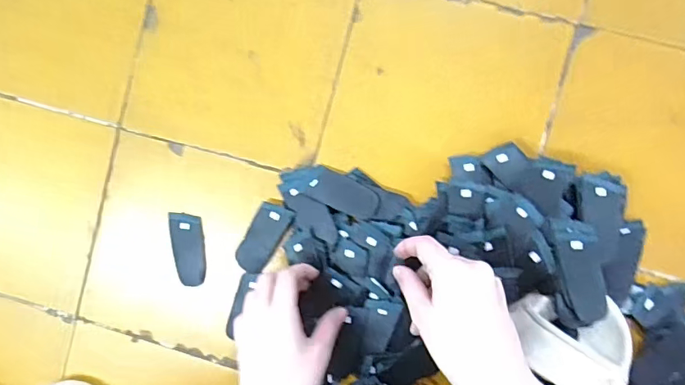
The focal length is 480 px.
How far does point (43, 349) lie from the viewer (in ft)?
1.629

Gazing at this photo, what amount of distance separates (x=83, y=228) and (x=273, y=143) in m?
0.213

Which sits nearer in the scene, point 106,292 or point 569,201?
point 569,201

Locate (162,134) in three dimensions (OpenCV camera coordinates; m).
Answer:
(-0.177, -0.057, 0.473)

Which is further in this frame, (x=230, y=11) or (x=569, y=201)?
(x=230, y=11)

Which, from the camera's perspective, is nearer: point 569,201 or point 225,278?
point 569,201

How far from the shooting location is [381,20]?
449 mm

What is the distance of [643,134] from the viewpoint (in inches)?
17.63

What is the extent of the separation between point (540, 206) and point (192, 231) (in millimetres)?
325

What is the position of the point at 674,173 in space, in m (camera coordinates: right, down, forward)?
(0.303, -0.018, 0.438)

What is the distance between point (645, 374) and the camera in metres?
0.428

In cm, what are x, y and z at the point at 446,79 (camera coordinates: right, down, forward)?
(9.6, -10.4, 44.2)

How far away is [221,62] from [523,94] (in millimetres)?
287

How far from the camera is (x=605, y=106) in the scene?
17.72 inches

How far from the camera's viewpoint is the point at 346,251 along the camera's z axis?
446mm

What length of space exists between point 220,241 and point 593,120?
37.6 centimetres

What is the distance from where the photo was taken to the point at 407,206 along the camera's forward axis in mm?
446

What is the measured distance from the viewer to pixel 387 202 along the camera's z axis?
44.9 centimetres

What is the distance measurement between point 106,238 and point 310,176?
220mm

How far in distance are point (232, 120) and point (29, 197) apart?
0.741 ft

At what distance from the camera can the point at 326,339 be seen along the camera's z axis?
15.94 inches
